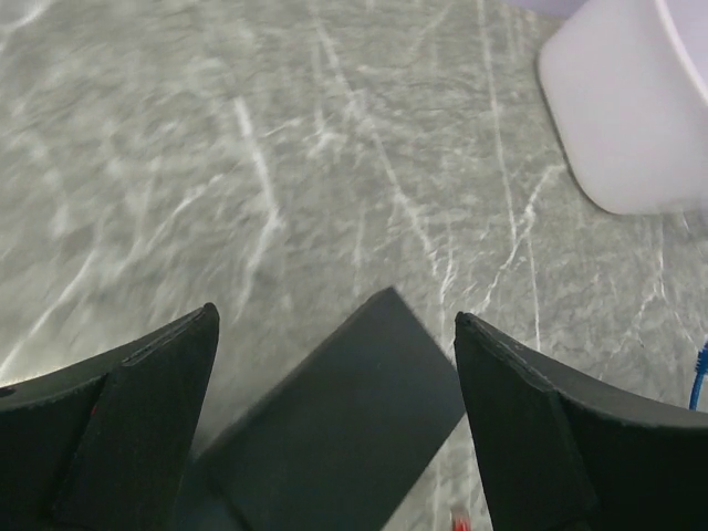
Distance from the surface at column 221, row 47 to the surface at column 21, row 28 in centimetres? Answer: 11.9 cm.
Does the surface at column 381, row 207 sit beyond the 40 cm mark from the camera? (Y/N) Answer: N.
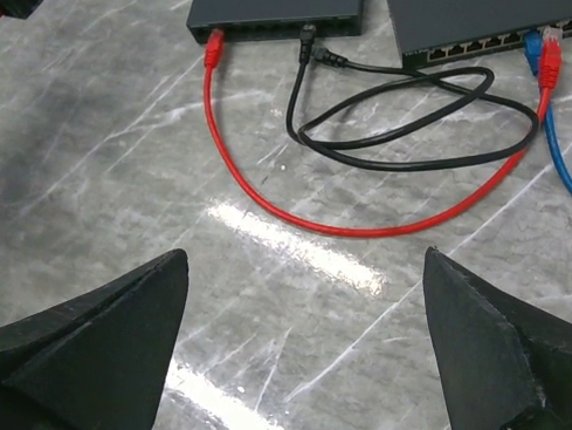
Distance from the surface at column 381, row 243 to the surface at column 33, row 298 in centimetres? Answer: 28.9 cm.
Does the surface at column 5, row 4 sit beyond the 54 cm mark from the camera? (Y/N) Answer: N.
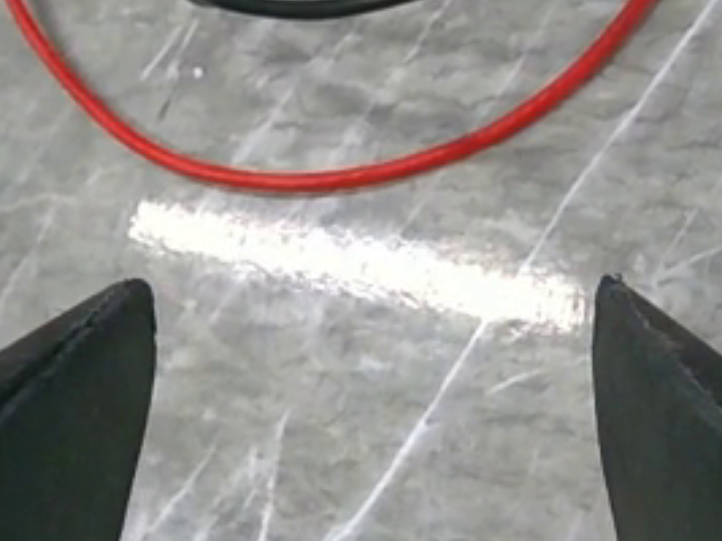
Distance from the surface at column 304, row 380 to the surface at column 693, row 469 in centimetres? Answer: 24.8 cm.
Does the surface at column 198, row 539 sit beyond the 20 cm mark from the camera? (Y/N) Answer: Y.
